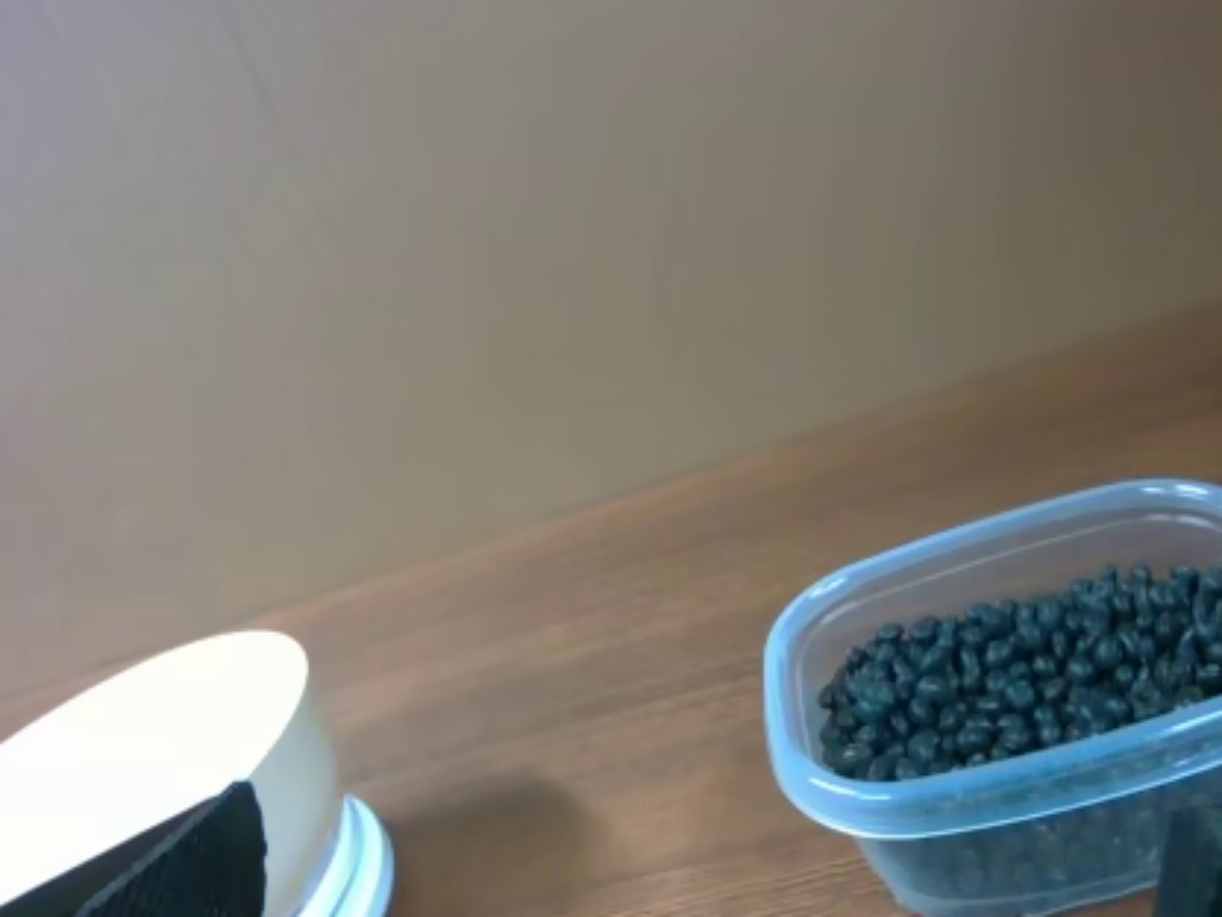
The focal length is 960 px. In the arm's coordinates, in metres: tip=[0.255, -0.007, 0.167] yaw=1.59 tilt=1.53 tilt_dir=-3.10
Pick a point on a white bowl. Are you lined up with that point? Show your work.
White bowl: pixel (198, 721)
Where the gripper would land, going straight down: below the image
Error right in the image ≈ -0.277 m
Error up in the image ≈ 0.242 m
Image right, in the arm's axes = (cos(yaw), sin(yaw)) = (cos(1.59), sin(1.59)) = (-0.019, 1.000)
Image up, in the arm's axes = (-sin(yaw), cos(yaw)) = (-1.000, -0.019)
Move = error right × image right + error up × image up = -0.277 × (-0.019, 1.000) + 0.242 × (-1.000, -0.019) = (-0.237, -0.282) m
Target = tip + move = (0.255, -0.007) + (-0.237, -0.282) = (0.018, -0.289) m
Length of the move = √((-0.237)² + (-0.282)²) = 0.368 m
Lined up (within 0.02 m)? 0.368 ≥ 0.02, so no
